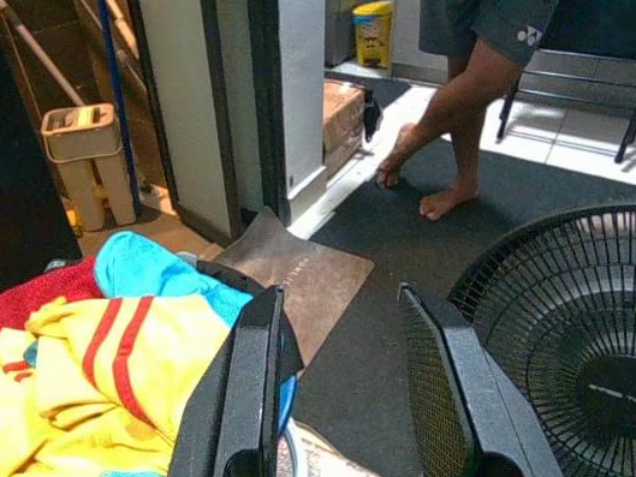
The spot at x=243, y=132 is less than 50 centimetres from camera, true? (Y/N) N
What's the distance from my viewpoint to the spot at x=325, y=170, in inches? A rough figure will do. 55
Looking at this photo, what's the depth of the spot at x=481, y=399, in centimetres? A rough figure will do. 8
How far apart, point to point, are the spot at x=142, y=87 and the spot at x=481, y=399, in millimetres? 1415
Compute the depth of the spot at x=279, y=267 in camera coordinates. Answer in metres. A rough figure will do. 1.19
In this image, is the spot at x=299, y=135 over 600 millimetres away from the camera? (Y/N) Y
